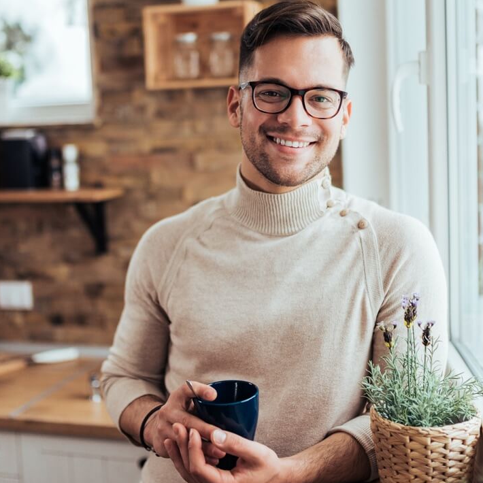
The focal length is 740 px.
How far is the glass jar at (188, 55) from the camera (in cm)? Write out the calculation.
Opposite edges: (185, 32), (187, 79)
Physical size ≈ 14.9 cm
Apparent size = √((187 - 185)² + (79 - 32)²) = 47 px
Distance = focal length · physical size / apparent size = 740 · 14.9 / 47 = 234.6 cm
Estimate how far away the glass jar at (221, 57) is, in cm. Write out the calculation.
Opposite edges: (221, 31), (221, 77)
Physical size ≈ 14.6 cm
Apparent size = 77 - 31 = 46 px
Distance = focal length · physical size / apparent size = 740 · 14.6 / 46 = 234.9 cm
